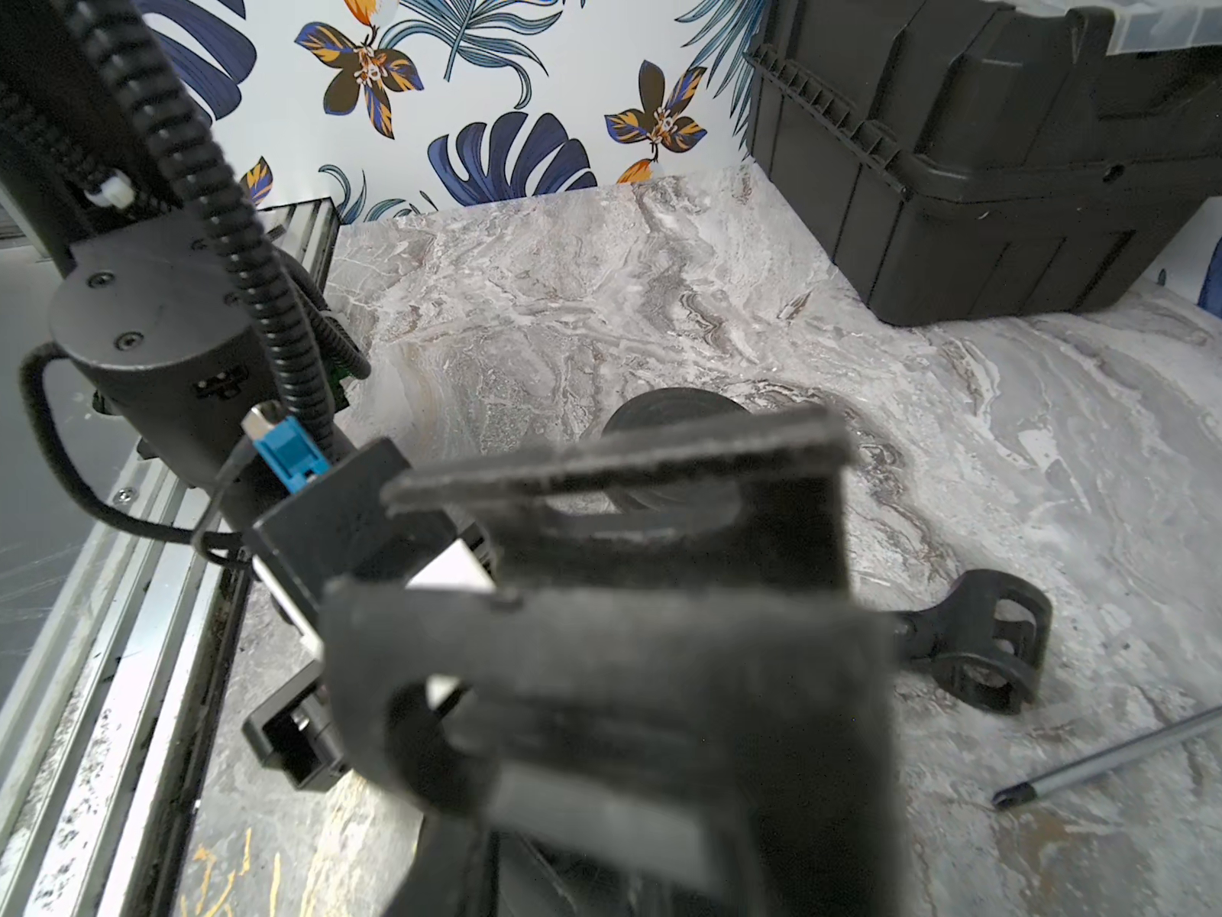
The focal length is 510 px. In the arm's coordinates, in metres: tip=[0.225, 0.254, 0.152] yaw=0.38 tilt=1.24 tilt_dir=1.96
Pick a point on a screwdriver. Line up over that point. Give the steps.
Screwdriver: pixel (1146, 743)
Spot straight below the gripper: (576, 870)
Gap right in the picture ~ 0.239 m
Gap up in the picture ~ 0.040 m
Picture right, in the arm's axes = (cos(yaw), sin(yaw)) = (cos(0.38), sin(0.38)) = (0.929, 0.371)
Picture up, in the arm's axes = (-sin(yaw), cos(yaw)) = (-0.371, 0.929)
Move = gap right * picture right + gap up * picture up = 0.239 * (0.929, 0.371) + 0.040 * (-0.371, 0.929) = (0.207, 0.126) m
New position = tip + move = (0.225, 0.254) + (0.207, 0.126) = (0.432, 0.380) m
Distance to move = sqrt(0.207**2 + 0.126**2) = 0.242 m
Lined up already (within 0.02 m)? 0.242 >= 0.02, so no
